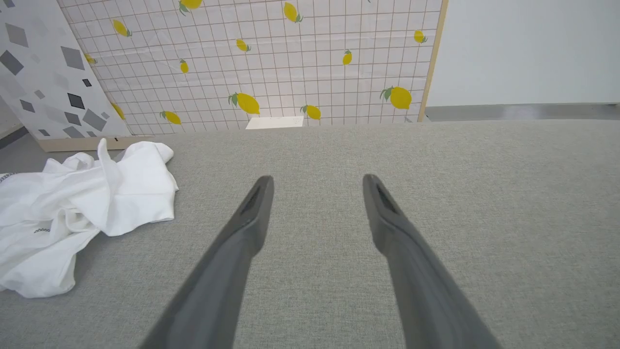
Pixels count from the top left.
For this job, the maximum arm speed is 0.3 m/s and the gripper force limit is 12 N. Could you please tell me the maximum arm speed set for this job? The maximum arm speed for this job is 0.3 m/s.
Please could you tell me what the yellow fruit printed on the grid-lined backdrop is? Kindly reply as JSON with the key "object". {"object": "lemon"}
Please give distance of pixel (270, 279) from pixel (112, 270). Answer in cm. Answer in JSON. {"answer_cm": 16.8}
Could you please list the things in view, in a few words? White cloth, grey surface, patterned panels, gripper fingers
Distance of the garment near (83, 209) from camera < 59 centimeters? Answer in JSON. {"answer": true}
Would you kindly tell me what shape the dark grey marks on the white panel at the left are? The dark grey marks are four-sided, like tilted squares or diamonds.
